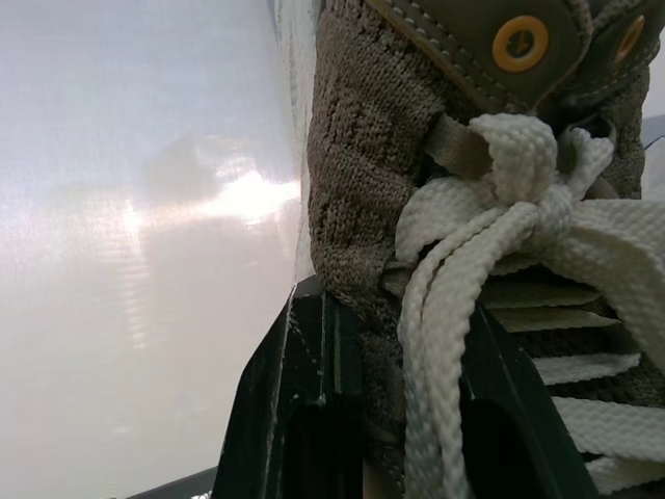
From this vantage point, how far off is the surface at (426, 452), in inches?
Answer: 2.4 inches.
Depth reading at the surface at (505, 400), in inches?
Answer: 2.3 inches.
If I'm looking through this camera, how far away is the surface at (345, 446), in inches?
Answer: 2.4 inches.
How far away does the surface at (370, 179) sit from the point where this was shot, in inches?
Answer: 3.1 inches.
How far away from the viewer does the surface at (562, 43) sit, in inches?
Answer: 2.7 inches.
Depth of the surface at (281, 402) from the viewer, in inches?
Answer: 2.4 inches.
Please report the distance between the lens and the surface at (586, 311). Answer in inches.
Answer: 3.2 inches.
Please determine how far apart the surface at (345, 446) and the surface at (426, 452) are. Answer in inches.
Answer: 0.5 inches.
